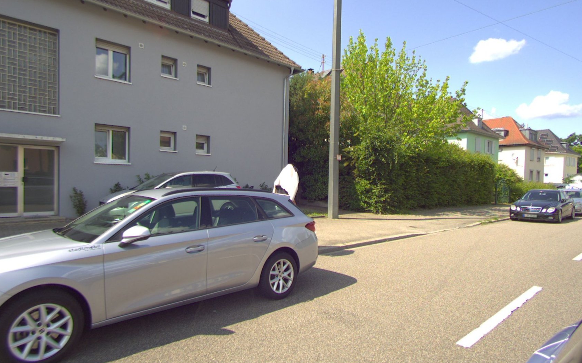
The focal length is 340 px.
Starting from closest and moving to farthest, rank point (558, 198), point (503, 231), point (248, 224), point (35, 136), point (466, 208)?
point (248, 224) → point (35, 136) → point (503, 231) → point (558, 198) → point (466, 208)

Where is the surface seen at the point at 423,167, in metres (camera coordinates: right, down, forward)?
(7.09, -0.73, 18.78)

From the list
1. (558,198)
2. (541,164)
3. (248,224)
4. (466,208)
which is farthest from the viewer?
(541,164)

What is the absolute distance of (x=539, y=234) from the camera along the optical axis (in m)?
11.1

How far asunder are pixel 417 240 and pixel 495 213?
10782mm

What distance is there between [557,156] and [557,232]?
63.1 metres

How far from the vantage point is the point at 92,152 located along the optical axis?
11001 mm

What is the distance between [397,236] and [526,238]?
377 cm

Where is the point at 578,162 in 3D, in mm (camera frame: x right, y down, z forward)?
(52373, -3216, 65334)

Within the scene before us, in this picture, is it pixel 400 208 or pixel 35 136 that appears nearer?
pixel 35 136

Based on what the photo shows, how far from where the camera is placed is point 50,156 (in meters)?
10.4

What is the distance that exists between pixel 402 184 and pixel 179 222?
14.8 meters

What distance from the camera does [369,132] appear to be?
637 inches

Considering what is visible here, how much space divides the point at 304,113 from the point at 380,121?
4.45m

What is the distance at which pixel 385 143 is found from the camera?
15.7 metres

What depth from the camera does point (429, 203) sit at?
19.3 meters

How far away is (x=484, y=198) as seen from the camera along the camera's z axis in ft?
79.6

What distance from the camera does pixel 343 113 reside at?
16772mm

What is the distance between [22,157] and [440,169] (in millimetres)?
19884

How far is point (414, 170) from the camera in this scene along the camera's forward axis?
17888mm

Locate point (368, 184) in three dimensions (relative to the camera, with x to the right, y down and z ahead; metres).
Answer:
(3.73, 0.17, 16.77)

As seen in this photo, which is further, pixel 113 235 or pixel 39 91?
pixel 39 91

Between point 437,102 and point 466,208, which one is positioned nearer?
point 437,102
